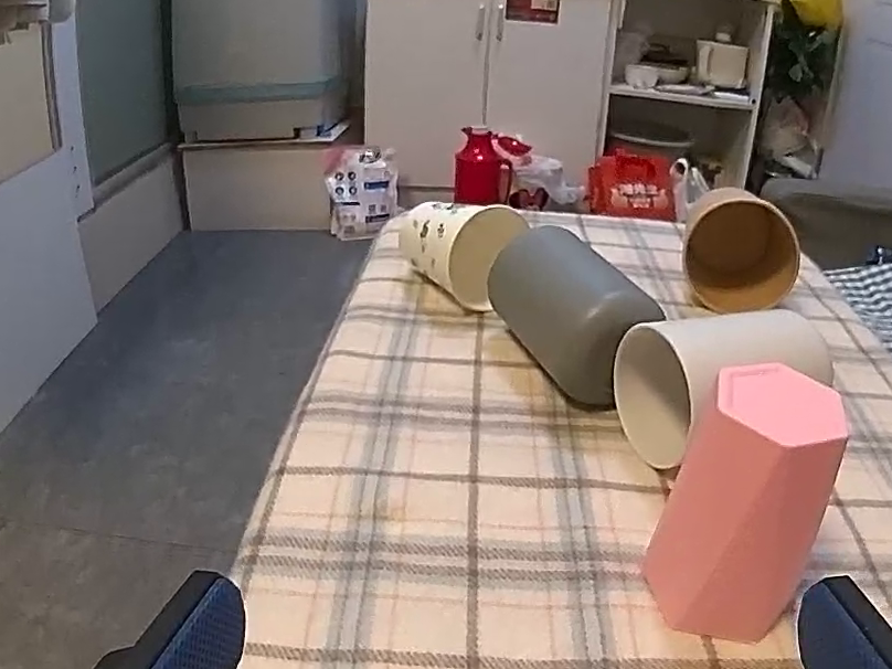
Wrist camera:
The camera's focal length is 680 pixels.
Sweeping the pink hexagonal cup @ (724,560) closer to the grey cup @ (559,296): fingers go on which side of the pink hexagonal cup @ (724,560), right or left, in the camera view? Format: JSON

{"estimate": "right"}

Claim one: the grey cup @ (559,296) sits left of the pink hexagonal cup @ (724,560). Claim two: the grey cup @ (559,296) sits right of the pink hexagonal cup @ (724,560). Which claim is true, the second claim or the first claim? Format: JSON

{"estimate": "the first claim"}

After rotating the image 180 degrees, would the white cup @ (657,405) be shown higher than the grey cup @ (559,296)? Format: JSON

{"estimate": "yes"}

